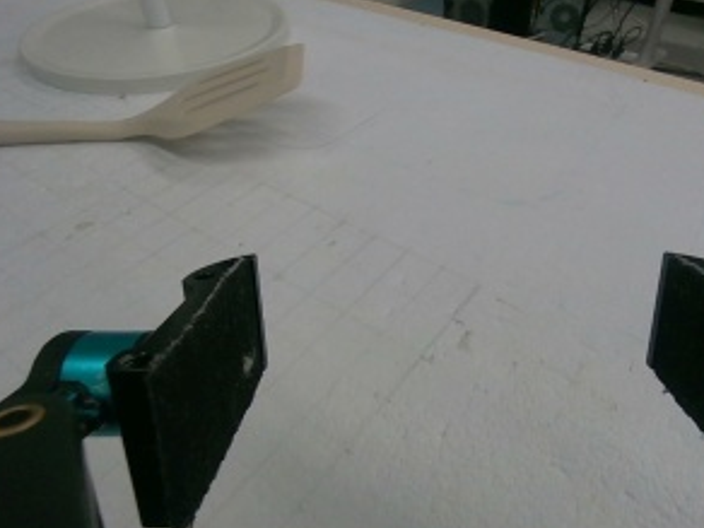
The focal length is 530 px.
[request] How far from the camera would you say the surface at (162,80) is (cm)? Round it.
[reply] 38
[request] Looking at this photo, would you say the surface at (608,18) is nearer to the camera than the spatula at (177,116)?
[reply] No
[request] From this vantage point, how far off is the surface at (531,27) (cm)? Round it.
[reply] 166
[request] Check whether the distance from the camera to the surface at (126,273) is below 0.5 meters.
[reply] Yes
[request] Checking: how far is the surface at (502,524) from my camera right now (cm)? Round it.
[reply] 16
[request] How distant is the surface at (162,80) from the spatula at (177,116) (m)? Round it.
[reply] 0.08
